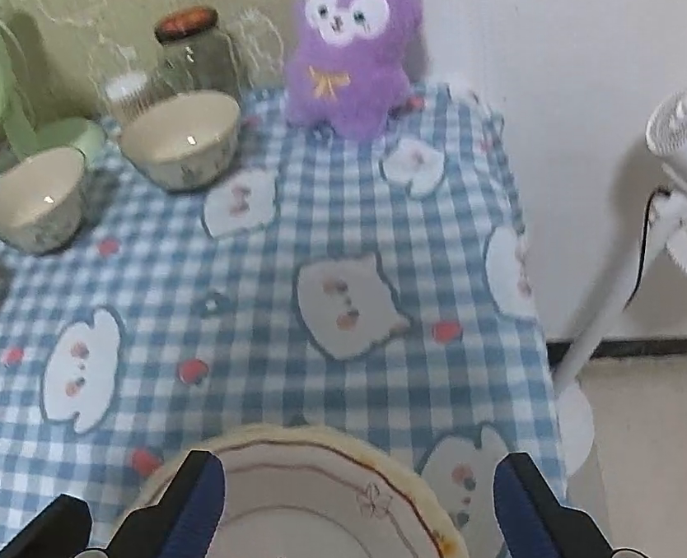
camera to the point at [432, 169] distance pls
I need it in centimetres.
48.2
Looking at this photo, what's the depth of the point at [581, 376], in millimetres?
1108
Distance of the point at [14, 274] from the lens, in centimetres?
45.4
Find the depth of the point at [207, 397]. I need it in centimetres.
34.9
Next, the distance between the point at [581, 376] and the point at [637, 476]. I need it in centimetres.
28.0
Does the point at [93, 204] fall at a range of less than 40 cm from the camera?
no
